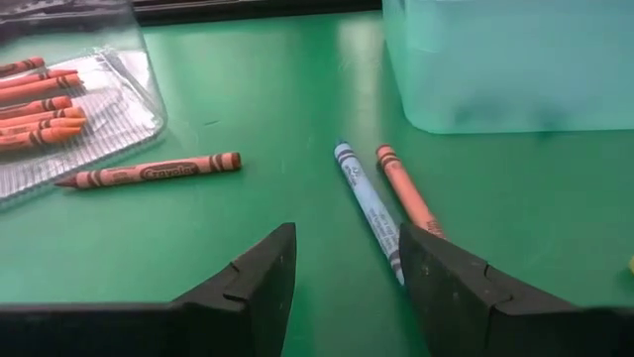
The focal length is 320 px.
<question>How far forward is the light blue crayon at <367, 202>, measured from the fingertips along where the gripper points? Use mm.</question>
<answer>25</answer>
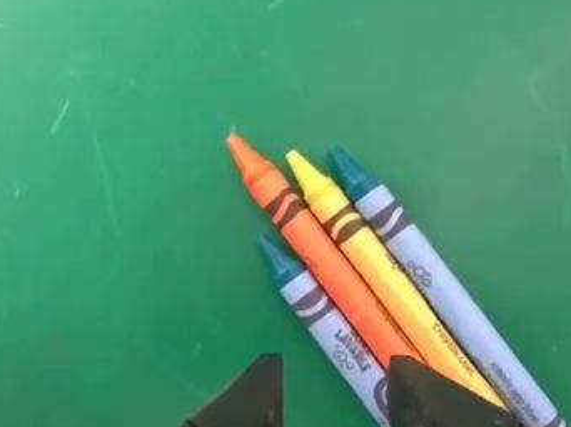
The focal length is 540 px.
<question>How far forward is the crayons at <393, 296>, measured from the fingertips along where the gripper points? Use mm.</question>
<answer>18</answer>
